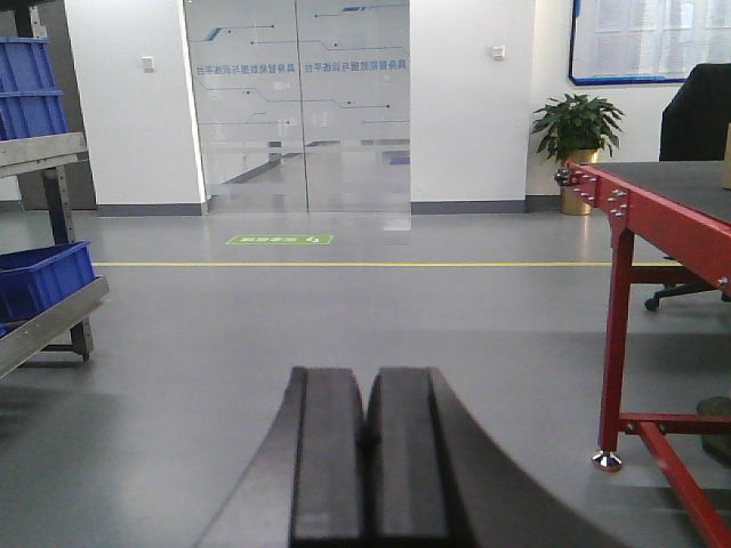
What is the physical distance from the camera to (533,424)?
172.2cm

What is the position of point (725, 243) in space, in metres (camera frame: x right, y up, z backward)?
(0.606, 0.020, -0.949)

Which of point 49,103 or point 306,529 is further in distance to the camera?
point 49,103

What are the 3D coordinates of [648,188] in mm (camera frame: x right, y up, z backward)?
(680, 161, -1359)

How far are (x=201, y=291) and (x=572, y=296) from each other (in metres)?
1.904

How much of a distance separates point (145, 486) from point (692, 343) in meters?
2.021

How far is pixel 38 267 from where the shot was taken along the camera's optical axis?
69.22 inches

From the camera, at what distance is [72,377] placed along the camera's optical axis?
2.102 m

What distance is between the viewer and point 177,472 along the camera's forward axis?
1553 mm

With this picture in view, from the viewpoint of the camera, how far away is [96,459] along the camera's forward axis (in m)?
1.613

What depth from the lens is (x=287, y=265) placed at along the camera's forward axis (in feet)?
11.154

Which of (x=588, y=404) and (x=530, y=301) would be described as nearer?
(x=588, y=404)

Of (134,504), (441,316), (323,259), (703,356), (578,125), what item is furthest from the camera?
(578,125)

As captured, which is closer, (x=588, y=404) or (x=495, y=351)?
(x=588, y=404)

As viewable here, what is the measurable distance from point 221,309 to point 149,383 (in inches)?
28.02

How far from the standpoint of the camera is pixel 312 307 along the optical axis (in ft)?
8.916

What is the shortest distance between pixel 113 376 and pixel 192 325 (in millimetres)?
482

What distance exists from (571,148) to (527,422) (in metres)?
3.098

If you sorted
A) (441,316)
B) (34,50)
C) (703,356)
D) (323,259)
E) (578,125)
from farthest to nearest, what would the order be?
(578,125) > (323,259) > (441,316) > (703,356) > (34,50)

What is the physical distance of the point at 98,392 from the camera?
198.6cm

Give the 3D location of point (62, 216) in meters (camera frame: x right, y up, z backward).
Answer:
(-1.121, 0.145, -2.069)

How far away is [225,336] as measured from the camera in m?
2.412

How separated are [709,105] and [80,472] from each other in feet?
9.411
